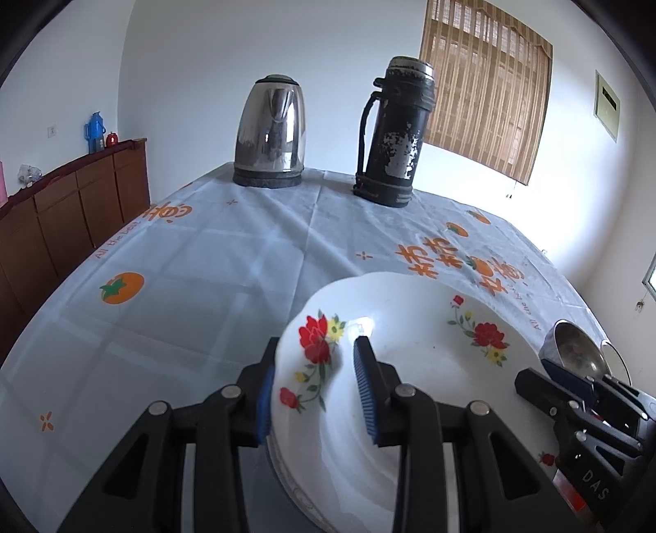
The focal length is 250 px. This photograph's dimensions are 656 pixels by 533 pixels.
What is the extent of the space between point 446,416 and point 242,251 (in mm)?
268

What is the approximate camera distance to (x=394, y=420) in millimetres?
67

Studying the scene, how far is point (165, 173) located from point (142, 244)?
2.103 metres

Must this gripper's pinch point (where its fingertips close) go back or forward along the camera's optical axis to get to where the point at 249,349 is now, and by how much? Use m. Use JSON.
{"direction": "forward", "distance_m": 0.053}

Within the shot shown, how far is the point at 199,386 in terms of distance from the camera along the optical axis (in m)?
0.149

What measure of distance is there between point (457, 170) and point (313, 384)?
196.5cm

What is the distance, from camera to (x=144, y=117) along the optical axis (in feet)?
4.732

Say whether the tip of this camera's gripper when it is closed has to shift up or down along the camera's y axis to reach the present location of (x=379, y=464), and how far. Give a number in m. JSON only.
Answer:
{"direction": "down", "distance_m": 0.056}

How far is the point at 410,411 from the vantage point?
66 millimetres

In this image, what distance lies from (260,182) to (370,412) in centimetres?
48.5

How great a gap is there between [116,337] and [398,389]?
0.218 meters

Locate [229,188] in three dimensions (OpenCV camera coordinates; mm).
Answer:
(-183, -185, 457)

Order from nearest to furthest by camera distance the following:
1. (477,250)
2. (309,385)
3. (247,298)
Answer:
(309,385) < (247,298) < (477,250)

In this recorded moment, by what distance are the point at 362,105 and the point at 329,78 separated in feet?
0.974

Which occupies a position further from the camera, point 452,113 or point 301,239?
point 452,113

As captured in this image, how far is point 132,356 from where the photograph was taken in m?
0.150

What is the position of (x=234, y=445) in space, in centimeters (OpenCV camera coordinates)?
(-2.5, 4.8, 5.8)

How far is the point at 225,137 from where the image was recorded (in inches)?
62.51

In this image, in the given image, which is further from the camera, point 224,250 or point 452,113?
point 452,113

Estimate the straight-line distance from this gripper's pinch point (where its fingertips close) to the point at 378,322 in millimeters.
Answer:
46

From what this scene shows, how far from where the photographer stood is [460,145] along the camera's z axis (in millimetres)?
1445

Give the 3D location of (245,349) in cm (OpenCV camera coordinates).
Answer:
(-5.8, 5.4, 18.3)

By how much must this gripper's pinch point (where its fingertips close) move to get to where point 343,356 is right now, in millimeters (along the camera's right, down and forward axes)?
(13, 8, 5)

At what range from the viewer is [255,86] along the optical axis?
1.263 ft

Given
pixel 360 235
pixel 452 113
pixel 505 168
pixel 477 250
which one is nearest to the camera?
pixel 360 235

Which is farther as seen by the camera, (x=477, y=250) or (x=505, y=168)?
(x=505, y=168)

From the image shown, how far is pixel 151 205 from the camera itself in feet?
6.434
